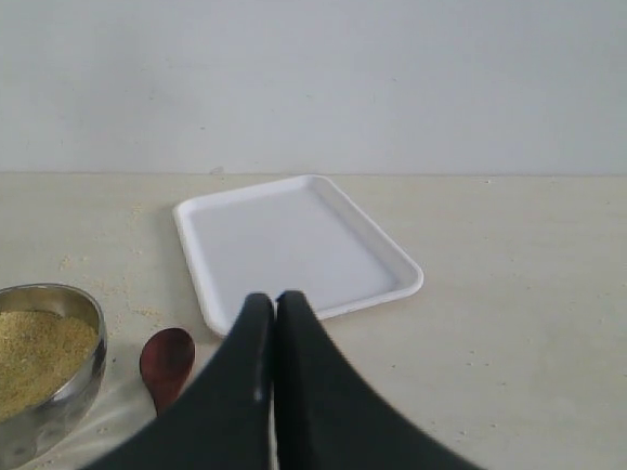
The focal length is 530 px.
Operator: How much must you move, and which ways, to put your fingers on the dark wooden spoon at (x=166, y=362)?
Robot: left: 3.2 inches, down: 7.5 inches, forward: 9.0 inches
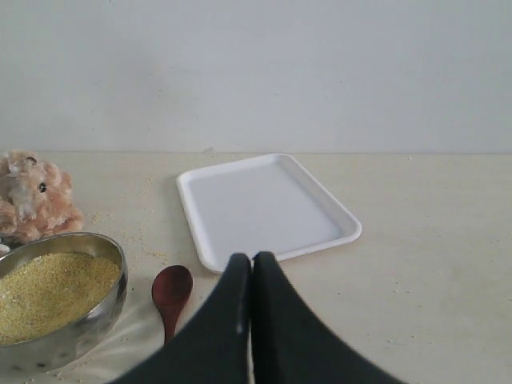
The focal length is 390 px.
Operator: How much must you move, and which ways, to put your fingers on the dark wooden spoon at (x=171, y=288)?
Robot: left: 3.2 inches, down: 7.0 inches, forward: 9.3 inches
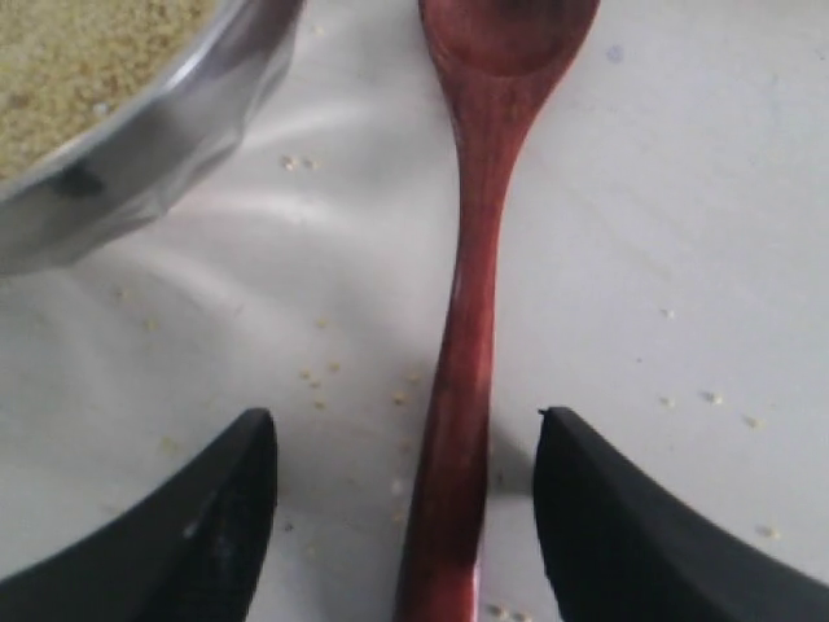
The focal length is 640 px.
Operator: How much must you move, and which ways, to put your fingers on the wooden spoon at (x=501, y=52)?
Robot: right: 0.9 inches, up: 2.8 inches, forward: 2.2 inches
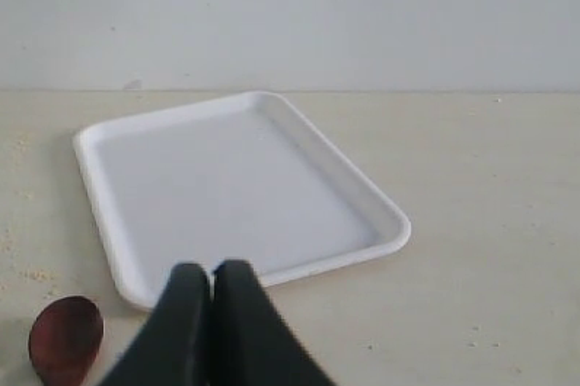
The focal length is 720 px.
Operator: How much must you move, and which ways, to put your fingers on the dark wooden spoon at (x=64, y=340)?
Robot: left: 3.2 inches, down: 7.2 inches, forward: 9.2 inches
